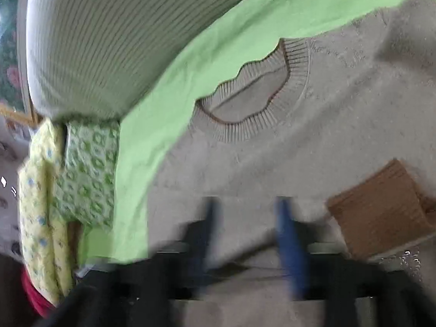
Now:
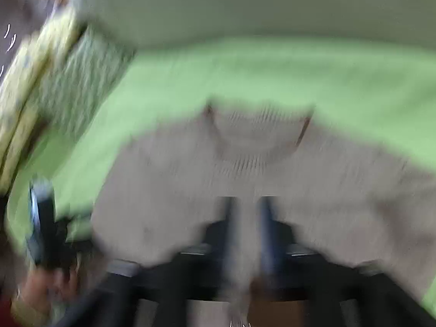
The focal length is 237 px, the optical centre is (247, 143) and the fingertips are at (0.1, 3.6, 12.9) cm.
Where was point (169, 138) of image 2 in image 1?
[183, 156]
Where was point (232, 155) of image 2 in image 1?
[242, 125]
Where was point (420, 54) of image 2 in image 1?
out of view
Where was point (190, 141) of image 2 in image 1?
[201, 144]
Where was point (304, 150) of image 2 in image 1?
[297, 73]
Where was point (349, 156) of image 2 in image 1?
[336, 47]
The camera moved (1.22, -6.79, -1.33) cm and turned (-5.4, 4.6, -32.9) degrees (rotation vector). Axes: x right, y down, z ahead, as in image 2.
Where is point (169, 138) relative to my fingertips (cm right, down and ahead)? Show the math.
Match in image 1: (183, 156)
Lens distortion: small
Without the rotation = (183, 156) rotated by (5.4, -4.6, 32.9) degrees = (172, 91)
Disparity in y = 91 - 138 = -47 px
Pixels from centre = 91 - 143 = -52 px
Depth = (focal length · move down - pixels from centre · move ahead) / disparity = (237 · (-6.79) - (-52) · (-1.33)) / (-47) = (-1609.23 - 69.16) / (-47) = -1678.39 / (-47) = 35.7 cm
Right of the camera ≈ -12.2 cm
Down from the camera ≈ -0.8 cm
From the fingertips = (right, down, depth) - fingertips = (-12.2, -0.8, 35.7) - (0.1, 3.6, 12.9) = (-12.3, -4.4, 22.8) cm
If I closed now, would that point be between the fingertips? no
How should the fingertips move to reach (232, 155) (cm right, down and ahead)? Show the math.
Match in image 1: (242, 125)
Lens distortion: small
Without the rotation = (242, 125) rotated by (5.4, -4.6, 32.9) degrees = (241, 98)
Disparity in y = 98 - 155 = -57 px
Pixels from centre = 98 - 143 = -45 px
Depth = (focal length · move down - pixels from centre · move ahead) / disparity = (237 · (-6.79) - (-45) · (-1.33)) / (-57) = (-1609.23 - 59.85) / (-57) = -1669.08 / (-57) = 29.3 cm
Right of the camera = (x - centre x) · depth / focal length = (232 - 247) · 29.3 / 237 = -1.9 cm
Down from the camera = (y - centre y) · depth / focal length = (155 - 143) · 29.3 / 237 = 1.5 cm
From the fingertips = (right, down, depth) - fingertips = (-1.9, 1.5, 29.3) - (0.1, 3.6, 12.9) = (-2.0, -2.1, 16.4) cm
If I closed now, would that point be between the fingertips? no
